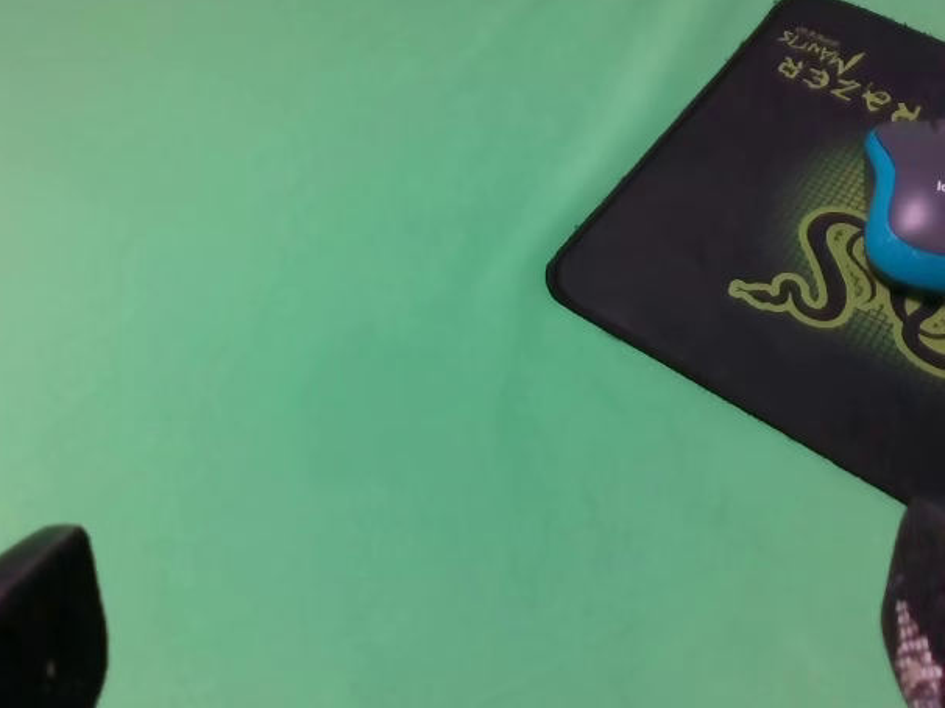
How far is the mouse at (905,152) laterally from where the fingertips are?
right: 19.6 cm

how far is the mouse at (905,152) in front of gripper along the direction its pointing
31.6 cm

